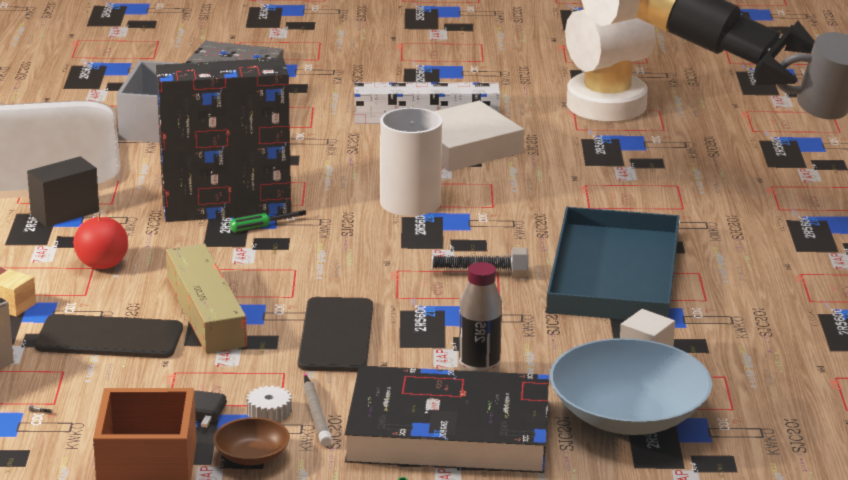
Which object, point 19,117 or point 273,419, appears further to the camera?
point 19,117

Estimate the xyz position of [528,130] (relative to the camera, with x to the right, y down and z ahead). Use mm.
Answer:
(143, -150, 2943)

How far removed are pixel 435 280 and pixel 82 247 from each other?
419 mm

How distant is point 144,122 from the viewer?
2.88m

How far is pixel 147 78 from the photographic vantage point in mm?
2980

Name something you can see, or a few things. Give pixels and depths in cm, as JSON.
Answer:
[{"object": "box", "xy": [419, 96], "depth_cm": 293.9}]

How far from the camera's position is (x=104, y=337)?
94.81 inches

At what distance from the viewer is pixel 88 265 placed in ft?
8.38

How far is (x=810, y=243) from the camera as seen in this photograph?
265.0cm

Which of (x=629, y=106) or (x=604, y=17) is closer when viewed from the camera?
(x=604, y=17)

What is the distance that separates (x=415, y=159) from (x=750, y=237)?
0.43 meters

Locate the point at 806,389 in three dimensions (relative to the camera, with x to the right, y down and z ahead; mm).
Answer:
(416, 163, 2340)

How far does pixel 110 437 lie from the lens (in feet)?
6.95

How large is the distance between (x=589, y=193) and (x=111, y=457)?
0.87 metres

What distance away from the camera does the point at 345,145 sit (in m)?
2.89

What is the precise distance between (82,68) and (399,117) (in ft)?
2.03

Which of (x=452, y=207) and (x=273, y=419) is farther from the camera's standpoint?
(x=452, y=207)

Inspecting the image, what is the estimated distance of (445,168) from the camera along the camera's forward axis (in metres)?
2.83
